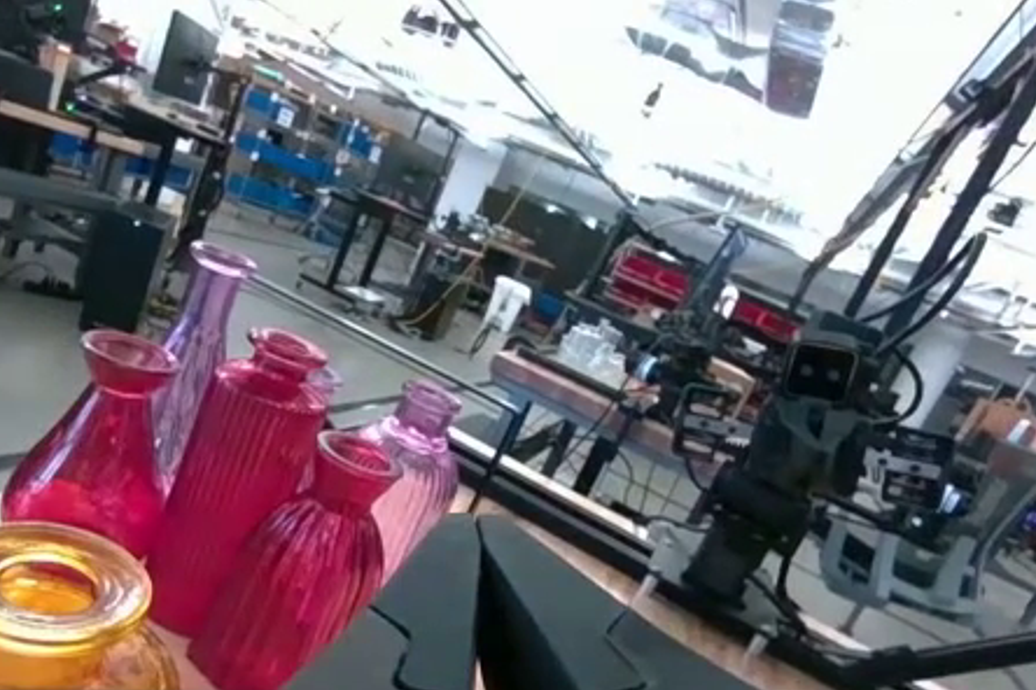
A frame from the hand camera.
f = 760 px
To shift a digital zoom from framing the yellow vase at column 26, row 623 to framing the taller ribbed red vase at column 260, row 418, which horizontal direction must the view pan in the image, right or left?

right

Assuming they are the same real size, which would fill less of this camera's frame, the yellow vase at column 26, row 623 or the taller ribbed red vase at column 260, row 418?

the taller ribbed red vase

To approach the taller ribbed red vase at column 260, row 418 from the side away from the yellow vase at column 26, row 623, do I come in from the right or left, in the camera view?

right

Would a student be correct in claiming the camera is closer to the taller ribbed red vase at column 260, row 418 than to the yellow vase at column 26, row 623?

no

